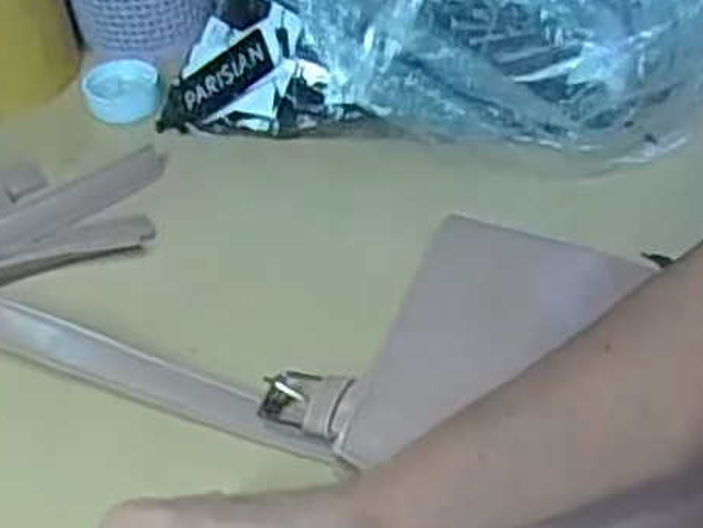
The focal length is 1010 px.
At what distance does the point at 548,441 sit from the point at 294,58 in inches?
11.78

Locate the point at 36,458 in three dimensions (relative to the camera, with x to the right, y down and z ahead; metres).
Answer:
(-0.125, 0.079, 0.433)

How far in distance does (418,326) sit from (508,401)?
0.093 m

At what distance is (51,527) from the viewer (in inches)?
16.30

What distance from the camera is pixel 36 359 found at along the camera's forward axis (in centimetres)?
45.4

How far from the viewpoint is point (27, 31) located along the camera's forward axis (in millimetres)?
600

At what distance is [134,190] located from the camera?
21.32 inches

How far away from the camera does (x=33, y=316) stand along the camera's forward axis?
0.454 meters

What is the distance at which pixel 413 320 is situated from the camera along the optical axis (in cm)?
40.7

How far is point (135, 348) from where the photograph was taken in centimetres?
45.4

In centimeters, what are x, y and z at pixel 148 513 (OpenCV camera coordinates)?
(-5.4, 6.8, 28.6)

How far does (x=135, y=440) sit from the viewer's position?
17.23 inches

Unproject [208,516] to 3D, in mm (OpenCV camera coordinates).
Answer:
(-38, 70, 287)

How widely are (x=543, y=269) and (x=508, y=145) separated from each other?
0.378ft

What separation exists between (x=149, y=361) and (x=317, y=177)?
15.9cm

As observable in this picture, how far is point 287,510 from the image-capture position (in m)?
0.298

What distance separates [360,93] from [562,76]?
0.113 metres
